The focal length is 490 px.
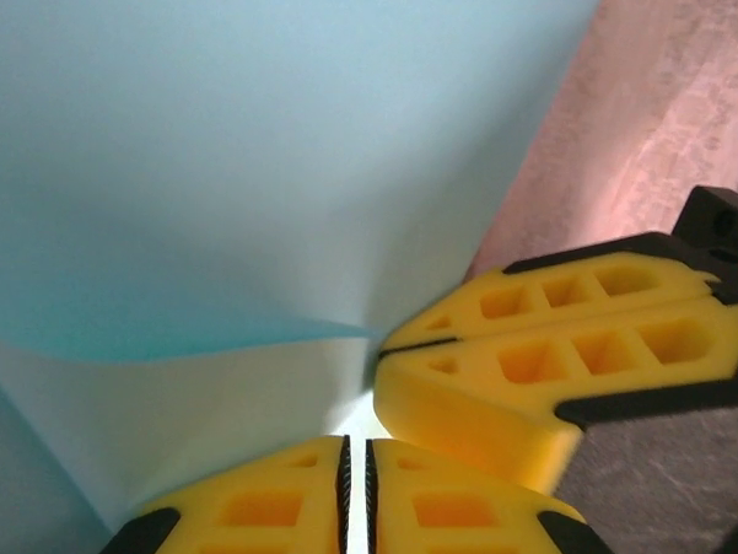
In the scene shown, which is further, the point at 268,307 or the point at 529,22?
the point at 529,22

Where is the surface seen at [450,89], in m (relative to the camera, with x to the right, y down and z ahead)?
(0.014, -0.034, 0.087)

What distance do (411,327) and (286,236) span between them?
0.134 ft

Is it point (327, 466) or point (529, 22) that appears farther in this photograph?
point (529, 22)

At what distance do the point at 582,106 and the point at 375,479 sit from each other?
0.115 metres

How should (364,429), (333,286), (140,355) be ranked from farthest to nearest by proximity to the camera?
(364,429)
(333,286)
(140,355)

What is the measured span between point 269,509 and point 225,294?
3.3 centimetres

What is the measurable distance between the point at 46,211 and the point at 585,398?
7.5 centimetres

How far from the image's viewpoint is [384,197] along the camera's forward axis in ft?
0.273

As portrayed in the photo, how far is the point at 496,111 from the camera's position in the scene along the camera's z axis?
0.332ft

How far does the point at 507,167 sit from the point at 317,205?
2.29 inches

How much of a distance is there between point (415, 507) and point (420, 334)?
0.039 metres

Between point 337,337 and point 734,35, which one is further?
point 734,35

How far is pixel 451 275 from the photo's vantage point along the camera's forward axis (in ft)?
0.363

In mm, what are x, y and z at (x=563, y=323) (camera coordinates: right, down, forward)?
(36, 9, 90)

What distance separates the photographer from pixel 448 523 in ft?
0.228

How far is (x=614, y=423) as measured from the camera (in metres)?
0.068

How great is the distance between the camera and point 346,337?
0.088 metres

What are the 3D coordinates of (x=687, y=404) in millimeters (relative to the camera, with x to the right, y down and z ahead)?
(44, 18, 68)

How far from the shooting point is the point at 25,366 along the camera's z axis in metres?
0.051

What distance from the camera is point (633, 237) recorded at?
10.8 centimetres

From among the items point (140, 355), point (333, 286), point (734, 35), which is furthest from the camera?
point (734, 35)

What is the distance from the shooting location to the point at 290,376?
0.261ft
